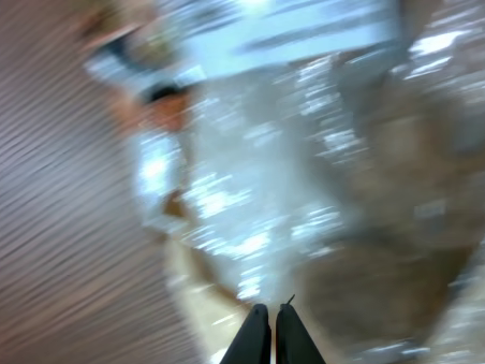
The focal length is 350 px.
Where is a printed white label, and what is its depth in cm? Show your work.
Location: (246, 35)
Endpoints: (184, 38), (392, 38)
Span in the image = 392 - 184 = 208 px
Actual span ≈ 5.9 cm
Distance from the camera = focal length · actual span / span in the image = 350 · 5.9 / 208 = 9.9 cm
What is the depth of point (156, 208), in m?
0.118
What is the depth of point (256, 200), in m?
0.114
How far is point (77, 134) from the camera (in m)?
0.113
